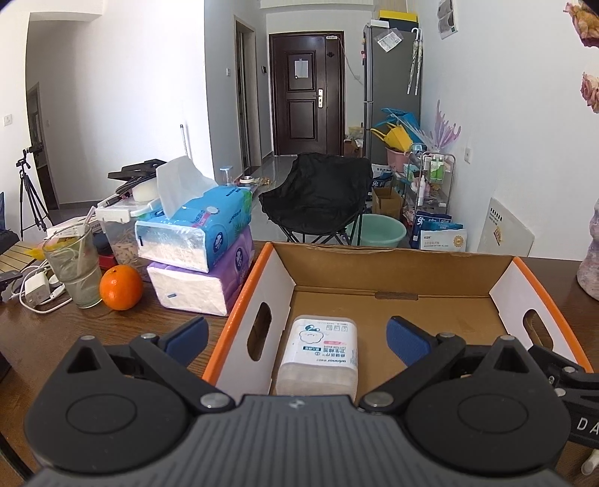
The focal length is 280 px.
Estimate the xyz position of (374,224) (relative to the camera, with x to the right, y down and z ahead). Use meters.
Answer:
(0.502, -0.168, 1.808)

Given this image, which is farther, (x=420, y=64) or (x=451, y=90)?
(x=420, y=64)

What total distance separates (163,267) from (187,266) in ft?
0.11

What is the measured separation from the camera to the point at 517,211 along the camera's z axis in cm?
90.8

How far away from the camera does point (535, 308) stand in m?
0.22

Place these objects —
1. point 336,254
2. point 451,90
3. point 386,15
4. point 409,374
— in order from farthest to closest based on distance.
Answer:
1. point 386,15
2. point 451,90
3. point 336,254
4. point 409,374

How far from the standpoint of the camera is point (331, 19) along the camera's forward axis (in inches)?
122.89

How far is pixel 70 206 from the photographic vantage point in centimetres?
289.4

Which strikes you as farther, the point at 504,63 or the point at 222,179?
the point at 222,179

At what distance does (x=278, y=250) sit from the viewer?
0.33m

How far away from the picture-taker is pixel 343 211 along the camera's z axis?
4.599 feet

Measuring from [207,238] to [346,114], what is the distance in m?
4.26

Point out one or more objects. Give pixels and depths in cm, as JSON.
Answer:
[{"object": "straw", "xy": [81, 250], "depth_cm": 29.6}, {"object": "white cotton-bud container", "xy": [320, 356], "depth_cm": 21.3}]

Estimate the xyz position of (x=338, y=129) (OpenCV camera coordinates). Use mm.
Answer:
(624, -1871, 4043)

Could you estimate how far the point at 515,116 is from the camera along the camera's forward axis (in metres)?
0.84

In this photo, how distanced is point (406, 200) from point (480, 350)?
202.9 centimetres

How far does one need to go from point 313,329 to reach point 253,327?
0.176ft

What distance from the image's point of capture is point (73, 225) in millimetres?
377
